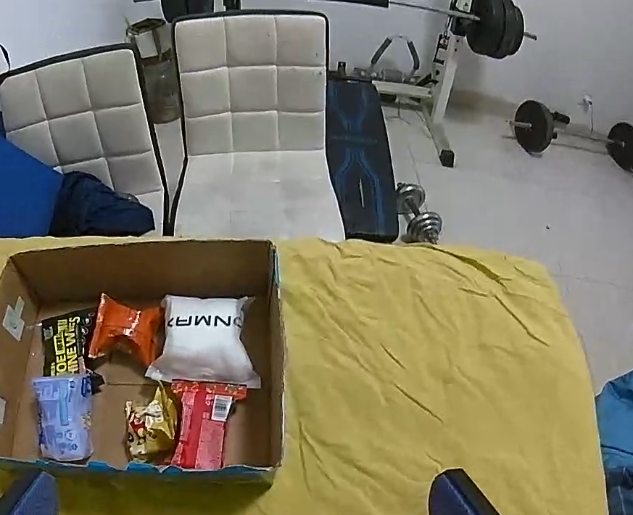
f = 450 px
If you stretched a string from point <212, 439> straight to point <77, 431>, how long would it be in millimeters? Digits only. 149
Give a pixel on a red packet, and its distance along the optical axis in millimeters. <204, 422>, 427 millimetres
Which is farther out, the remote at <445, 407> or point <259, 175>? not in this picture
Locate the cardboard box with one point. <278, 360>
Please report the distance between the lens and point <122, 122>. In millimeters, please. Digits only. 994
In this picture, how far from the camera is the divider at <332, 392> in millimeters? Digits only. divider not visible
